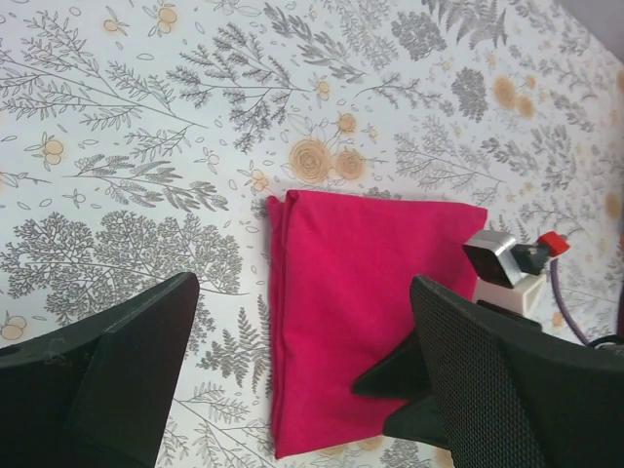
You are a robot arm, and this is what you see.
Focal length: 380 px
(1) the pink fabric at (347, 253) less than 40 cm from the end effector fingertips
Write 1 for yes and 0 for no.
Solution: 1
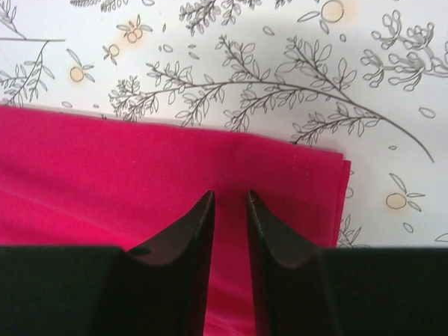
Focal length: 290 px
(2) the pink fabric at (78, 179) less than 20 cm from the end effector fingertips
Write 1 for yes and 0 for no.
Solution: 1
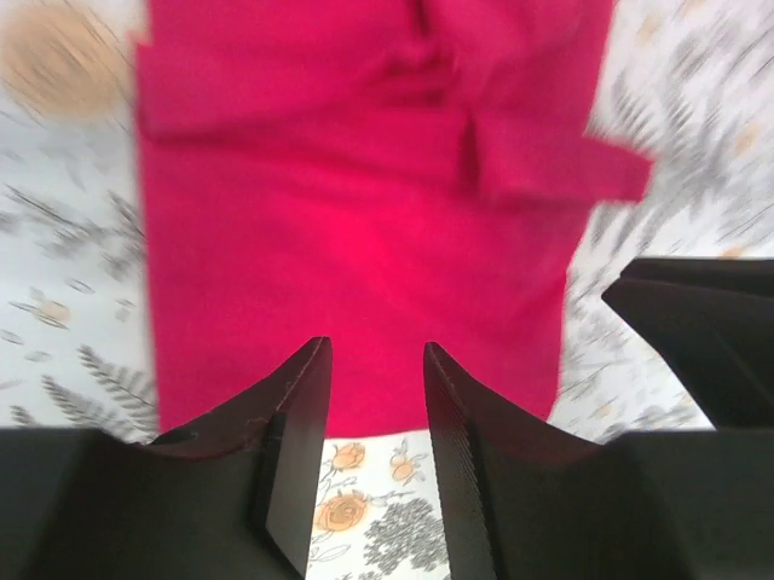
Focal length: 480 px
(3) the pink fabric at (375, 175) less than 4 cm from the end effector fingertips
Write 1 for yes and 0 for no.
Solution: 0
